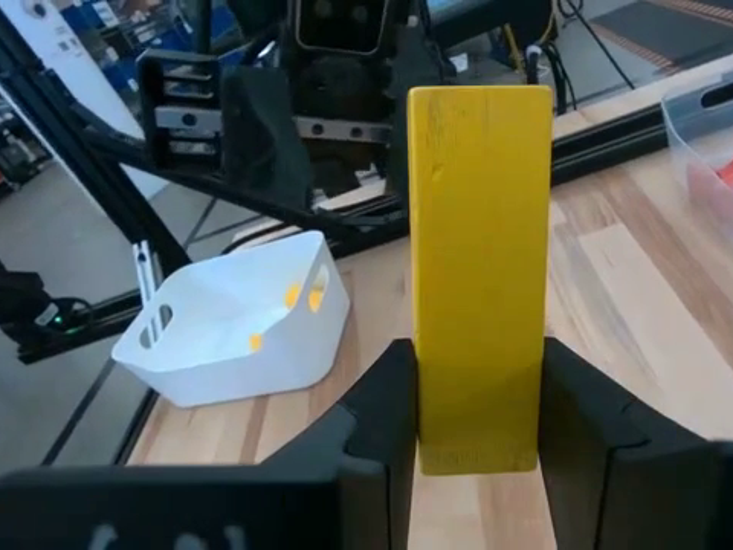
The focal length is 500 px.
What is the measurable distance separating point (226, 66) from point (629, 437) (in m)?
0.21

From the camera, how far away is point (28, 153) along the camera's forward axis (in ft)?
17.76

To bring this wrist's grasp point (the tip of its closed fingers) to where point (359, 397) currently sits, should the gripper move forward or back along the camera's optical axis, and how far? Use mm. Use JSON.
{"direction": "back", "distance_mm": 32}

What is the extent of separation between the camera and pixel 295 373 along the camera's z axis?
1.429 feet

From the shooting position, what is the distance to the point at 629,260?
401 millimetres

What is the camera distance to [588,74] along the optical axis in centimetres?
307.1

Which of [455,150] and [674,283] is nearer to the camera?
[455,150]

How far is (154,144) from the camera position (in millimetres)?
235

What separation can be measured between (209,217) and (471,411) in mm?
3745

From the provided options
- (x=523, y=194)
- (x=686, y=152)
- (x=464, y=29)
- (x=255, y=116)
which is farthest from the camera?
(x=464, y=29)

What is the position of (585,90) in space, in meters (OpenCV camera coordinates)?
(1.349, -1.133, 2.908)

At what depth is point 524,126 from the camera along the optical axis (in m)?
0.08

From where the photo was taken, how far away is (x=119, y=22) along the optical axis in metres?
4.35

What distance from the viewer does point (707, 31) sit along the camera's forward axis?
9.481 feet

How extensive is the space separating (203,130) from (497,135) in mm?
185

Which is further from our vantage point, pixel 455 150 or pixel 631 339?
pixel 631 339

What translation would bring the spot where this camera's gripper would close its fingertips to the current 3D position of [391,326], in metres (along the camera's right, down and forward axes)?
(0.004, 0.029, 0.361)

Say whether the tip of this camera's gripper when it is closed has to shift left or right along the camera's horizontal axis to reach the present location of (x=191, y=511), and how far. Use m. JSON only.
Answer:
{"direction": "left", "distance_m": 0.034}

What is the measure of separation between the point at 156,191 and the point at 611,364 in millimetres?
4599

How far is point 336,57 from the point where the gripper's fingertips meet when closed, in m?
0.18

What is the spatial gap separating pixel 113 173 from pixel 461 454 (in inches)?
22.34

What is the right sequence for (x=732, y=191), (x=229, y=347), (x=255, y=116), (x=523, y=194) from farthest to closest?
(x=229, y=347) → (x=732, y=191) → (x=255, y=116) → (x=523, y=194)

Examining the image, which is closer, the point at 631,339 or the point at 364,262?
the point at 631,339

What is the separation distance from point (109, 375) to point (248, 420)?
7.593 ft

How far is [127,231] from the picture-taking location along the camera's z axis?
594mm

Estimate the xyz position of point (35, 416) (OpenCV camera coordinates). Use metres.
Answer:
(-1.512, 0.651, 2.401)

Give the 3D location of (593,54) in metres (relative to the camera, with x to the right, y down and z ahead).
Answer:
(1.598, -1.556, 3.321)
